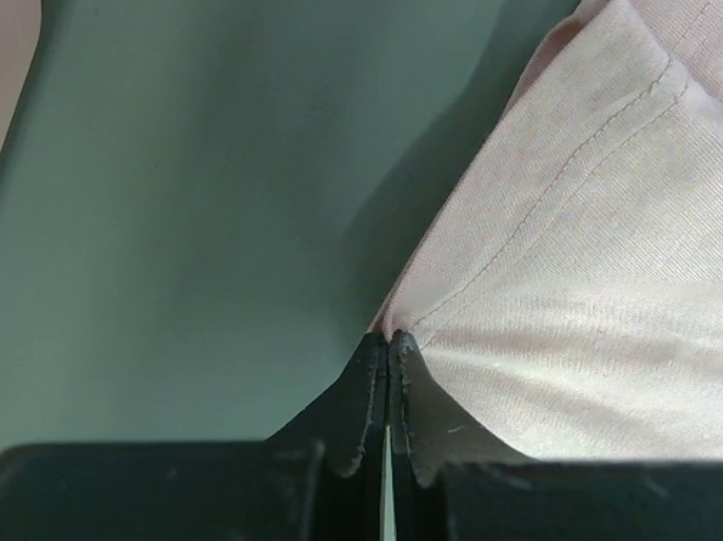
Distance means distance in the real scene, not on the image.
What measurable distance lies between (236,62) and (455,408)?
0.309 feet

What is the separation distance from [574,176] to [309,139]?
6.7cm

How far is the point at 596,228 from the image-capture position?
140 millimetres

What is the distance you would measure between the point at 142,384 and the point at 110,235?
4.5 cm

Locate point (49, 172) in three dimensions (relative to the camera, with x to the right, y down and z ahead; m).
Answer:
(-0.076, -0.024, 0.139)

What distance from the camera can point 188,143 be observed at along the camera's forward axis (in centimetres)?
13.9

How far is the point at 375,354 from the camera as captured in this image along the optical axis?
125 millimetres

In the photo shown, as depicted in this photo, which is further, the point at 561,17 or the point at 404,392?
the point at 561,17

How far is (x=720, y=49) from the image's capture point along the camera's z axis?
128mm

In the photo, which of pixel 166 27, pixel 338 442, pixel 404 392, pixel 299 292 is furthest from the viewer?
pixel 299 292

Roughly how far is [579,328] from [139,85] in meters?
0.127

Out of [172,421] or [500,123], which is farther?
[172,421]

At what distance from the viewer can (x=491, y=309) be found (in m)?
0.147

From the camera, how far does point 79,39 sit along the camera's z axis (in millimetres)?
128

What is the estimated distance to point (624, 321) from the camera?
0.489ft

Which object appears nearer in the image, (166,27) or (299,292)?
(166,27)

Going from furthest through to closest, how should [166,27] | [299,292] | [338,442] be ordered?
[299,292]
[166,27]
[338,442]

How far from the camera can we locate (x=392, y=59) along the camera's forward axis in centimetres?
13.5

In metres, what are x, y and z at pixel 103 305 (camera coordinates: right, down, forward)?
(-0.069, 0.009, 0.152)

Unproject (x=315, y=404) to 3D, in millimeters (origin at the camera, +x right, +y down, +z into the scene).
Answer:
(-8, 23, 96)

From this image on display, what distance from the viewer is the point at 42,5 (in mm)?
125

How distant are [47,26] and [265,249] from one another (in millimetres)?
70
